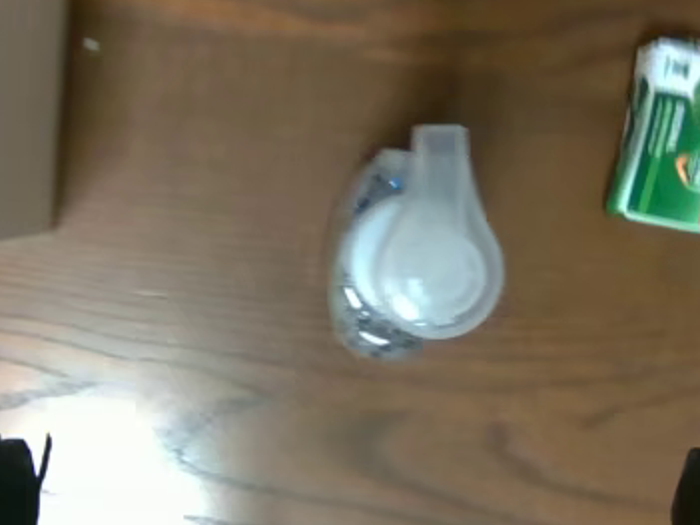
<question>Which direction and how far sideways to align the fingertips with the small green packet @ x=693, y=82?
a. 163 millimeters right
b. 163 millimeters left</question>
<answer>a</answer>
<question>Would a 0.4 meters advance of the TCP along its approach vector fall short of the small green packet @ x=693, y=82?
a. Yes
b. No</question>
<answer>b</answer>
